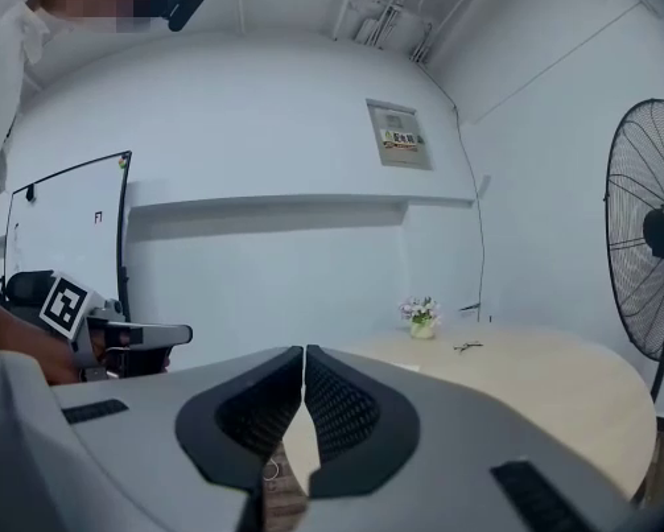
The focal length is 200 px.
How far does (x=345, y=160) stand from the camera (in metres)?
1.071

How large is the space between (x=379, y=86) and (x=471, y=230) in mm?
1343

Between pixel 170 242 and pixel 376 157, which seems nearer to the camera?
pixel 170 242

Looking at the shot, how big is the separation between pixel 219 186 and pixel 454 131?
1.904 metres

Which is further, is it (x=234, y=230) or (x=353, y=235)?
(x=353, y=235)

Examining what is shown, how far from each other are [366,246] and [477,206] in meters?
1.041

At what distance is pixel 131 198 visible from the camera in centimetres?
70.0

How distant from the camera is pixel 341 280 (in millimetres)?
1175

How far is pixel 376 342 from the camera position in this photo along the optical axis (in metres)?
0.850

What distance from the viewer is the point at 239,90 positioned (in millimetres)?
897

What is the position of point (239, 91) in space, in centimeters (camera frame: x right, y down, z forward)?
(-55.6, -109.0, 89.8)

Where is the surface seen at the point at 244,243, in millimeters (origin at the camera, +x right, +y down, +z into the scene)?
(-469, -118, 1006)

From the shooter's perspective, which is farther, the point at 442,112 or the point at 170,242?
the point at 442,112

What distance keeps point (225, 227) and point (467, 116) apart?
208.0cm

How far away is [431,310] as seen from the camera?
776 mm

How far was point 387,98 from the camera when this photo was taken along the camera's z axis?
1217 mm

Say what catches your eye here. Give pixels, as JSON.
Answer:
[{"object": "glasses", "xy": [467, 347]}]

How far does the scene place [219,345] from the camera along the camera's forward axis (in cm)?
94.9
